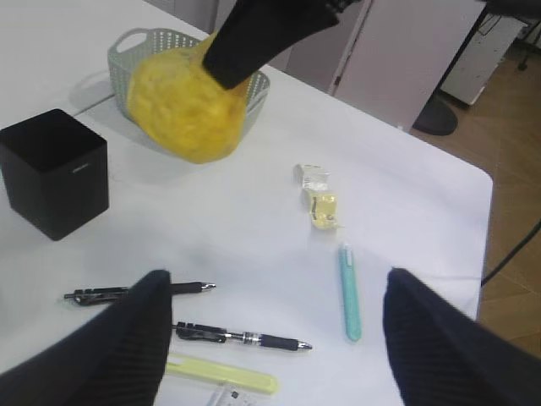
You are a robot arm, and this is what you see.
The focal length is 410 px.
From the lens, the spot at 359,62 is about 175 centimetres away.
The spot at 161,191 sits 53 centimetres from the camera.
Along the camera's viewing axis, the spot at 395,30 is 162 centimetres out.
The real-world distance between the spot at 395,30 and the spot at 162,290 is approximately 172 centimetres.
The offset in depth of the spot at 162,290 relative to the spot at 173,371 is -27 centimetres.
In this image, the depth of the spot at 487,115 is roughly 258 centimetres.
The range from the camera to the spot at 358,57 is 173 centimetres.
